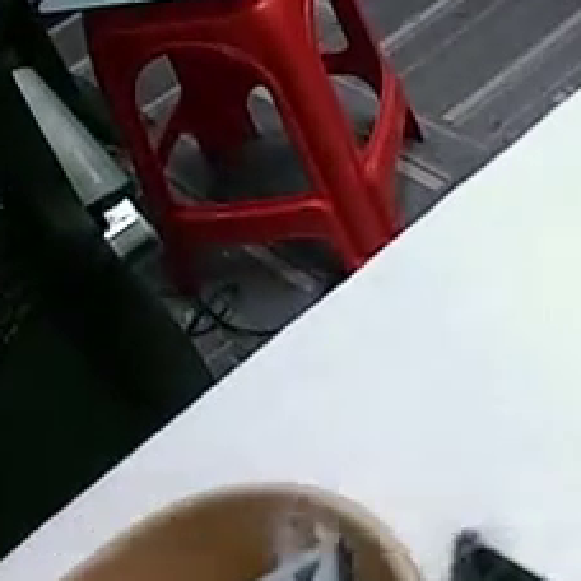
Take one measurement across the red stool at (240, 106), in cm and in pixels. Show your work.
Actual size ~ 27.8 cm
Endpoints: (130, 152), (377, 50)
Apparent size = sqrt((377 - 130)**2 + (152 - 50)**2) = 267 px
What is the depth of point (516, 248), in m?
0.411
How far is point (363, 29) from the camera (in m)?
1.195
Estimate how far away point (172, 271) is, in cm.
124.4
